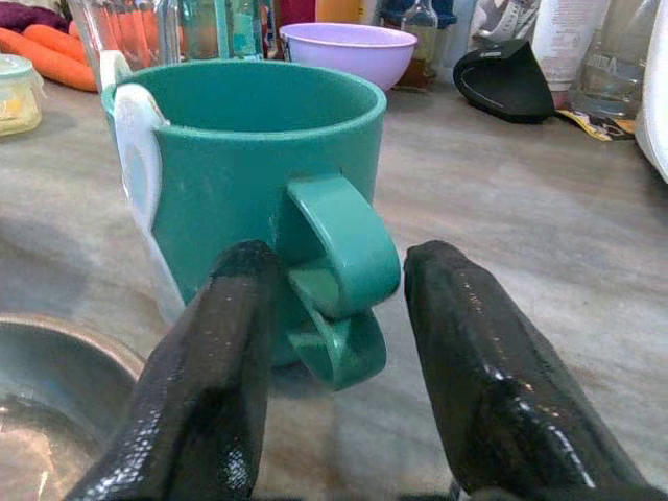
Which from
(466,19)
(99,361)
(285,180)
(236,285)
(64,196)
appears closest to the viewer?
(236,285)

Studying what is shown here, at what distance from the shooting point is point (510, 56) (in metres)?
0.417

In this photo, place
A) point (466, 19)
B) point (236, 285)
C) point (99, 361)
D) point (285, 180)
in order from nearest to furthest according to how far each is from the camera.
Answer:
point (236, 285) → point (285, 180) → point (99, 361) → point (466, 19)

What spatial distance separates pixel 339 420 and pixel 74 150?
29.7 centimetres

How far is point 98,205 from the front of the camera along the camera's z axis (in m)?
0.254

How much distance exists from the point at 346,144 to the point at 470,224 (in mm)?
173

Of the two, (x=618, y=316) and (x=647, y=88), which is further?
(x=647, y=88)

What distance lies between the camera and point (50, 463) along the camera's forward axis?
11.6 centimetres

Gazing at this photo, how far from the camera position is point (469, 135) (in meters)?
0.404

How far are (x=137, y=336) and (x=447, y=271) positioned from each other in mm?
135

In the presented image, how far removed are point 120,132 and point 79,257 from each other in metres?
0.128

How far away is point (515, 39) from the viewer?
433mm

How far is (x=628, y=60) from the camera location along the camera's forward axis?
1.367 ft

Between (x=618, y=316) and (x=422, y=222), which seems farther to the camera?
(x=422, y=222)

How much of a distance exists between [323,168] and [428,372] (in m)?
0.053

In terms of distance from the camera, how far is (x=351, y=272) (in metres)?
0.085

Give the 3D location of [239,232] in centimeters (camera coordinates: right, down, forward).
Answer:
(-2.4, -0.3, 10.8)

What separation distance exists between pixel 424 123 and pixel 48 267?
0.345 metres

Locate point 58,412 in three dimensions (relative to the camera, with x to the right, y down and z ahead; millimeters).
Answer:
(-80, 49, 122)

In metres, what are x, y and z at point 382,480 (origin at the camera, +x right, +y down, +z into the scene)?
(0.015, 0.071, 0.126)

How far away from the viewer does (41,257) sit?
20.5cm

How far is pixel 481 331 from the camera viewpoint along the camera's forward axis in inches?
2.51

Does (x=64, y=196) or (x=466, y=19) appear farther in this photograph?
(x=466, y=19)
